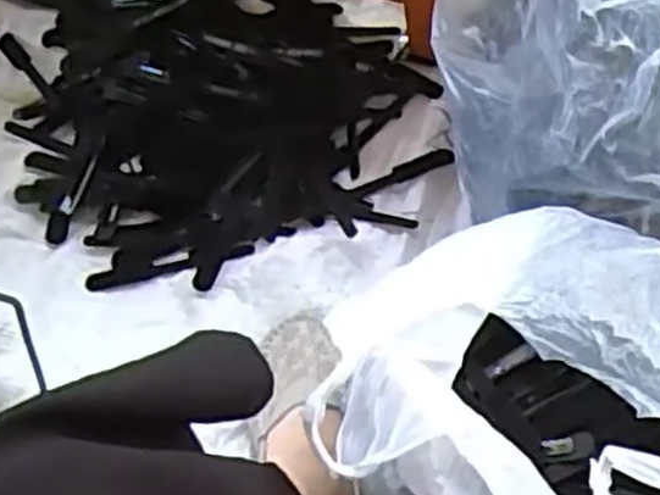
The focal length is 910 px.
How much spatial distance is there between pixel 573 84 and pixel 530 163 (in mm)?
64

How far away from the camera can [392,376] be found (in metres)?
0.508

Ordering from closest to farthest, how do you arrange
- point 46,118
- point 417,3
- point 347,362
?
point 347,362 < point 417,3 < point 46,118

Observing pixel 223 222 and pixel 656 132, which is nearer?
pixel 656 132

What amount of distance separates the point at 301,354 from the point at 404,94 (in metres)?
0.262

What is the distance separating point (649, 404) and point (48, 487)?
360 mm

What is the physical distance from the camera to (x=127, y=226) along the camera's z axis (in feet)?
2.567

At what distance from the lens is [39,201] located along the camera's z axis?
31.46 inches

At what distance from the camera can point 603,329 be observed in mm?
541

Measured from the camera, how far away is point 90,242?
785 mm

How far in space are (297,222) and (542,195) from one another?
22.7 centimetres

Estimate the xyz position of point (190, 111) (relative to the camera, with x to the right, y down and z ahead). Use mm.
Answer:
(-115, -115, 795)

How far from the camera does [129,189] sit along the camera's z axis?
78.3 centimetres

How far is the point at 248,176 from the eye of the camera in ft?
2.554

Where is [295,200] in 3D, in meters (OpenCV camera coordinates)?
(-0.027, -0.040, 0.781)

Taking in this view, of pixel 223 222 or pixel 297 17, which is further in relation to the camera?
pixel 297 17

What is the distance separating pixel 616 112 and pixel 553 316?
155mm

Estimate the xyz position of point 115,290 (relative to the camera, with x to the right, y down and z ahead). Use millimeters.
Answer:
(-172, 36, 776)

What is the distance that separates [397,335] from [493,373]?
8.0 cm

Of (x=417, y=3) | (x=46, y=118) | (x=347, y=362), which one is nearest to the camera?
(x=347, y=362)

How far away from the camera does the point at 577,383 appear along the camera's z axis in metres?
0.555

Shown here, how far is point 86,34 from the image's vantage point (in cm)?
85.9
